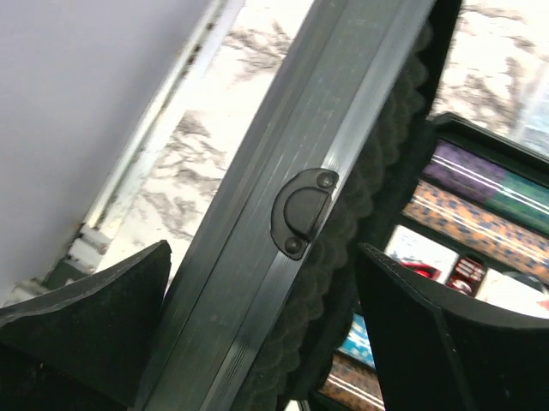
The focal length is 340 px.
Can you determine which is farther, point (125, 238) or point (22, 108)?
point (125, 238)

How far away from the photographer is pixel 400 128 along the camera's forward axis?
0.936ft

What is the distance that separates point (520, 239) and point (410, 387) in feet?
0.98

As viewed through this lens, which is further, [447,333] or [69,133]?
[69,133]

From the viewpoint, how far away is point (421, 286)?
0.304 feet

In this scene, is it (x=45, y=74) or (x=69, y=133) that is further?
(x=69, y=133)

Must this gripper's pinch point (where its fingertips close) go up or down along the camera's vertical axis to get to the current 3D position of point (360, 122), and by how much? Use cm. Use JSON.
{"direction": "up", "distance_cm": 4.9}

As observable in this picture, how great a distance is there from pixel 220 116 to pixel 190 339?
31.0cm

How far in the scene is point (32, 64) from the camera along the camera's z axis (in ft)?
0.86

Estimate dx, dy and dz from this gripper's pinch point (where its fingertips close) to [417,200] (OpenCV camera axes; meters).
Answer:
(0.141, -0.027, 0.171)

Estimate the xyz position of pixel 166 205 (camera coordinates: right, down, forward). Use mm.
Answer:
(-126, -4, 385)

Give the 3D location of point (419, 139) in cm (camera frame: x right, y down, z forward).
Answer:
(13.5, -6.6, 31.4)

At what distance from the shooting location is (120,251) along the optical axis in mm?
389

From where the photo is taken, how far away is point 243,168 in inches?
4.77

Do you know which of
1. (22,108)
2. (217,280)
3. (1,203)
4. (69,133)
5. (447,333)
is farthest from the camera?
(69,133)

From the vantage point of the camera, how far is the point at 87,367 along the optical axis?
0.08 m

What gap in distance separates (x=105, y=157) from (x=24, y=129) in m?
0.11

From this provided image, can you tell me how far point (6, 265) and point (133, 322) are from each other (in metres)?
0.34

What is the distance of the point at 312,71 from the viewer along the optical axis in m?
0.12

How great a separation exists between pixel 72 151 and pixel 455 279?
0.41 m

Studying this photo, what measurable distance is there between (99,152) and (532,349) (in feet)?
1.38

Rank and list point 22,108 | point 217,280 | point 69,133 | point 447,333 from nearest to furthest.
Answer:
point 447,333, point 217,280, point 22,108, point 69,133

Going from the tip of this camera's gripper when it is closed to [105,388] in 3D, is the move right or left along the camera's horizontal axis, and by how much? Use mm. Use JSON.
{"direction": "left", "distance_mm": 41}

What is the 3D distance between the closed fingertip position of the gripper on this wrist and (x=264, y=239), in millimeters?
32

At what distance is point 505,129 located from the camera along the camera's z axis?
1.182ft

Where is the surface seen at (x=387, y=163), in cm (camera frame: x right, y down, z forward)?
(9.7, -4.1, 29.5)

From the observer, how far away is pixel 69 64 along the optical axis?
29.3 centimetres
